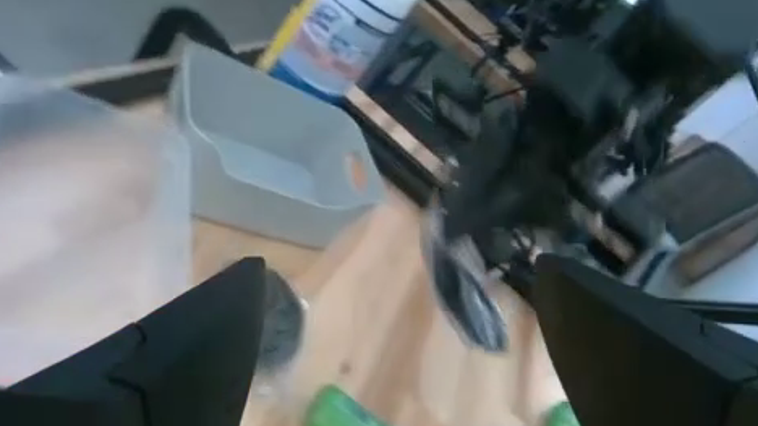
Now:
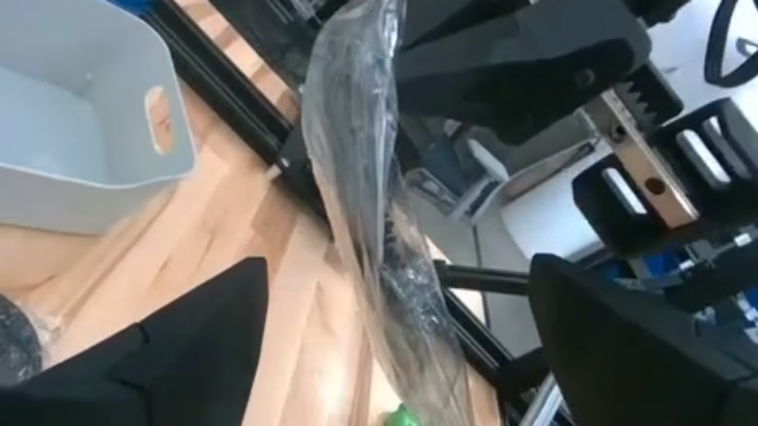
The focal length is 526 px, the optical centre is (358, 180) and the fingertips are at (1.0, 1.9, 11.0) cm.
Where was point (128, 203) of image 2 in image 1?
[339, 224]
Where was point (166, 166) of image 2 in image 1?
[361, 197]
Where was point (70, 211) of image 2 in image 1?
[307, 227]
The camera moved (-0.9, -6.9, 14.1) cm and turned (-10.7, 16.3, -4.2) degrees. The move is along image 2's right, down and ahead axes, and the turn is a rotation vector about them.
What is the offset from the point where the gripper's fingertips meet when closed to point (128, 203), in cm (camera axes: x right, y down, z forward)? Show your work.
In image 1: (339, 224)
Lens distortion: small
Corrected for the turn = (339, 224) rotated by (10.7, -16.3, 4.2) degrees = (183, 117)
Disparity in y = 117 − 203 = -86 px
Pixels from centre = 117 − 180 = -63 px
Depth = (focal length × move down − pixels from centre × move ahead) ÷ disparity = (526 × (-6.9) − (-63) × 14.1) ÷ (-86) = (-3629.4 − (-888.3)) ÷ (-86) = -2741.1 ÷ (-86) = 31.9 cm
Right of the camera = (x − centre x) × depth ÷ focal length = (128 − 358) × 31.9 ÷ 526 = -13.9 cm
Down from the camera = (y − centre y) × depth ÷ focal length = (203 − 180) × 31.9 ÷ 526 = 1.4 cm
From the fingertips = (right, down, depth) − fingertips = (-13.9, 1.4, 31.9) − (1.0, 1.9, 11.0) = (-14.9, -0.5, 20.9) cm
Between the fingers? no
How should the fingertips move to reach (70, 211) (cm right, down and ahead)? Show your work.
In image 1: (307, 227)
Lens distortion: small
Corrected for the turn = (307, 227) rotated by (10.7, -16.3, 4.2) degrees = (147, 118)
Disparity in y = 118 − 211 = -93 px
Pixels from centre = 118 − 180 = -62 px
Depth = (focal length × move down − pixels from centre × move ahead) ÷ disparity = (526 × (-6.9) − (-62) × 14.1) ÷ (-93) = (-3629.4 − (-874.2)) ÷ (-93) = -2755.2 ÷ (-93) = 29.6 cm
Right of the camera = (x − centre x) × depth ÷ focal length = (70 − 358) × 29.6 ÷ 526 = -16.2 cm
Down from the camera = (y − centre y) × depth ÷ focal length = (211 − 180) × 29.6 ÷ 526 = 1.7 cm
From the fingertips = (right, down, depth) − fingertips = (-16.2, 1.7, 29.6) − (1.0, 1.9, 11.0) = (-17.2, -0.2, 18.6) cm
Between the fingers? no
